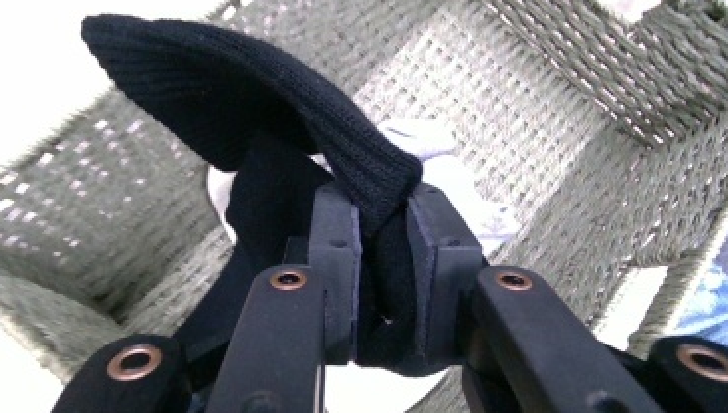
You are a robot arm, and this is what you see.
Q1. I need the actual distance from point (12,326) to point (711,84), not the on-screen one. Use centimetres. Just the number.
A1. 41.2

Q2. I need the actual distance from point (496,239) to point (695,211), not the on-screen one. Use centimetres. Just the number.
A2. 11.0

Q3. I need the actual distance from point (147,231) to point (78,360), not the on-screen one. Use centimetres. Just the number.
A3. 12.1

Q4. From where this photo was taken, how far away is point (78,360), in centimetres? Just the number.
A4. 16.3

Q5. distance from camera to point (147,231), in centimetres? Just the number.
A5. 27.1

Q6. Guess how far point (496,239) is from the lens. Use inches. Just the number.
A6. 11.7

